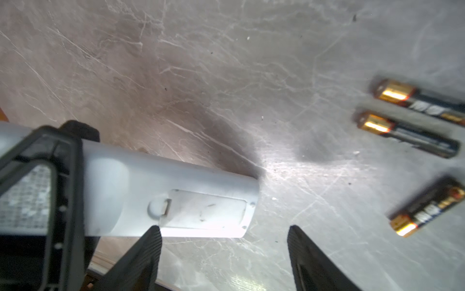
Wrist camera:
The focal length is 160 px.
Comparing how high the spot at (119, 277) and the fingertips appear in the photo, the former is lower.
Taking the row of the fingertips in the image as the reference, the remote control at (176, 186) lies above it.
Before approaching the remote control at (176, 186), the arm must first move 31 mm left and 17 mm up.
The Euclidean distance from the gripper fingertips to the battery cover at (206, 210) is 26 mm.
